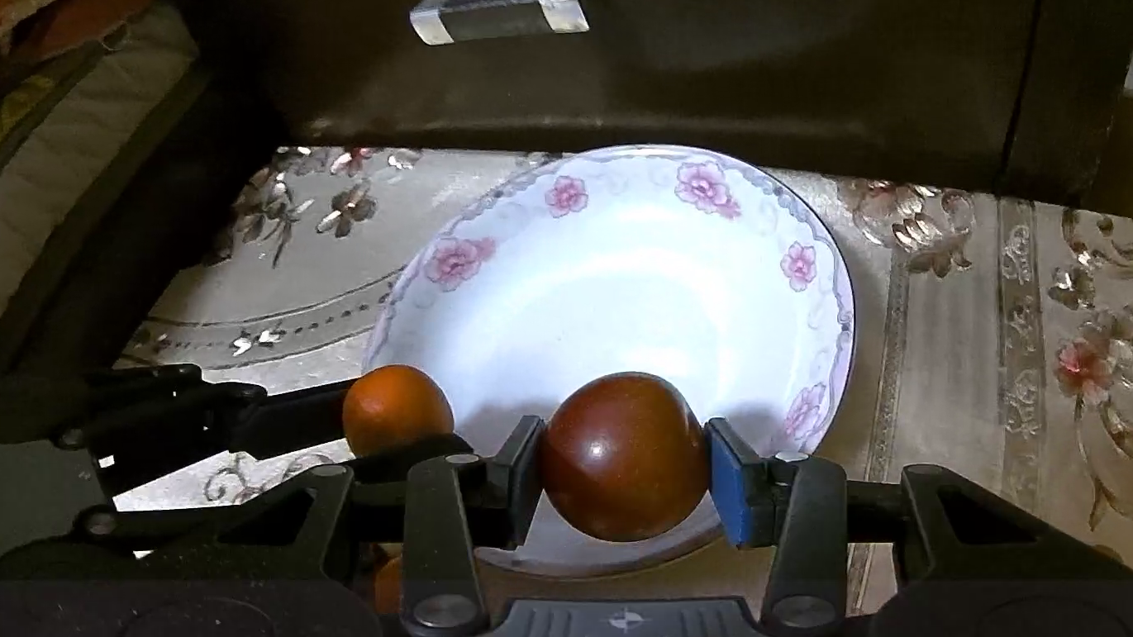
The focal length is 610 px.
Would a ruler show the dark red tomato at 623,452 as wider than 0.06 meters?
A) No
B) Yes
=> A
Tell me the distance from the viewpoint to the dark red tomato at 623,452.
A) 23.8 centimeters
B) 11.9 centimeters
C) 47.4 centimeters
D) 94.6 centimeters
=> B
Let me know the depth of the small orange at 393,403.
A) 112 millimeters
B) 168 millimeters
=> B
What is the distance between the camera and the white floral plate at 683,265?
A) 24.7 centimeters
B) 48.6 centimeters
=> A
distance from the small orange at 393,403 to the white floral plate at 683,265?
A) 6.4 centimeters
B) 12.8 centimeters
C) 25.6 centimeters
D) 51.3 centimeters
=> B
